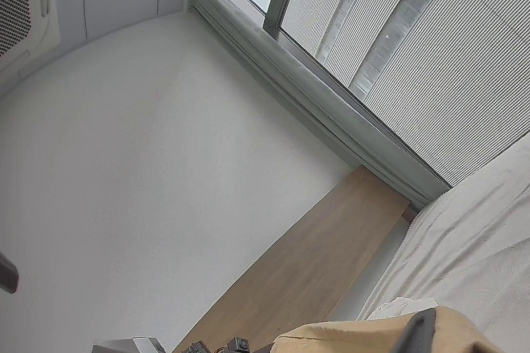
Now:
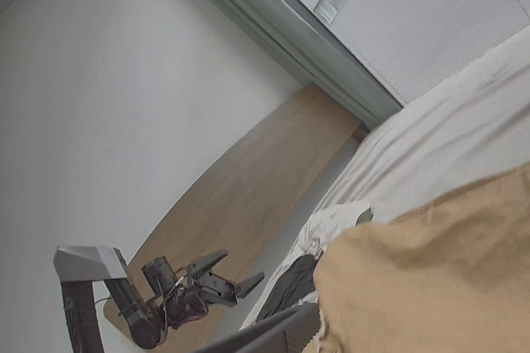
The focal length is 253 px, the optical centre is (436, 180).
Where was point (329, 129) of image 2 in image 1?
[379, 211]
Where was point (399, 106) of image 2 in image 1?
[447, 186]
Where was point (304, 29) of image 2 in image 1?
[353, 117]
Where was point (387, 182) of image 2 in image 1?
[452, 278]
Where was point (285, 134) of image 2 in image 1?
[339, 218]
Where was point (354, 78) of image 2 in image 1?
[402, 161]
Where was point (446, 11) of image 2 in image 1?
[486, 94]
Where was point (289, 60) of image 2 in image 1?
[339, 145]
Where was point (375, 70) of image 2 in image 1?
[421, 152]
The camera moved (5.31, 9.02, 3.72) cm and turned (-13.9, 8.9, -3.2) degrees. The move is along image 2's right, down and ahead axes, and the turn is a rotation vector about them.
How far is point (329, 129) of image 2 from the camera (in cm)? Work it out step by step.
In image 1: (379, 211)
Lens distortion: too large to triangulate
Depth by eye ≈ 132.3 cm
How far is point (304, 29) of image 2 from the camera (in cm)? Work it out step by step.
In image 1: (353, 117)
Lens distortion: too large to triangulate
Depth by eye ≈ 110.7 cm
